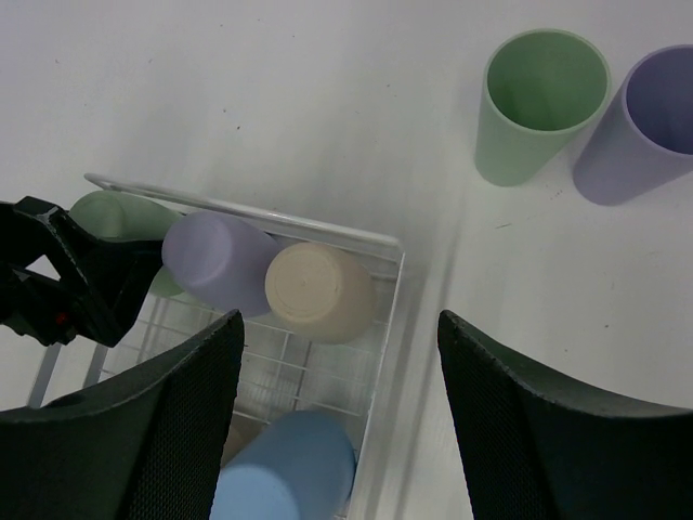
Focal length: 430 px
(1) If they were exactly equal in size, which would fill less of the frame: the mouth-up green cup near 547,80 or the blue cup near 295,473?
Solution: the mouth-up green cup
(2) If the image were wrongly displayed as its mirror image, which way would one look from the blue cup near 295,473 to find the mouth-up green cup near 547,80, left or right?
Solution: left
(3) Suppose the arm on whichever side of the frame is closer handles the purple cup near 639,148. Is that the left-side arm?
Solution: no
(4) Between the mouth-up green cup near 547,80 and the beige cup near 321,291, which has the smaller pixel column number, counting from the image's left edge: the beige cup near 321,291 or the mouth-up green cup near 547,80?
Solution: the beige cup
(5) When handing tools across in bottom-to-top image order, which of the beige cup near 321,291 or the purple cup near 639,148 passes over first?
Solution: the beige cup
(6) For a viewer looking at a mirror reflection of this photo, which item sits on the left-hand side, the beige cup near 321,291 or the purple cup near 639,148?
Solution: the purple cup
